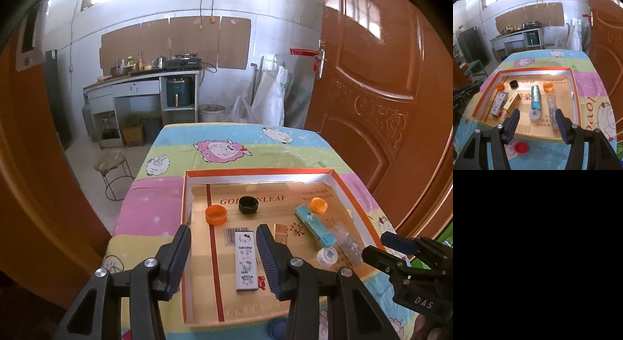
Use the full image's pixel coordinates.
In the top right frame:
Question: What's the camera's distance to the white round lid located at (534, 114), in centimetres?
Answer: 18.2 centimetres.

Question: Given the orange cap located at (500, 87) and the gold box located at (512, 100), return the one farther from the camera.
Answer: The orange cap.

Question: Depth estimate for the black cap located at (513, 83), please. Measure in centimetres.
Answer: 28.1 centimetres.

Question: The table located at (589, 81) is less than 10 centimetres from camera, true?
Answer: No.

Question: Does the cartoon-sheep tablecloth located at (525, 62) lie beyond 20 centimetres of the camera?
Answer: Yes.

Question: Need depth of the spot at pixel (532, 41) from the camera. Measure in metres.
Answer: 1.532 metres.

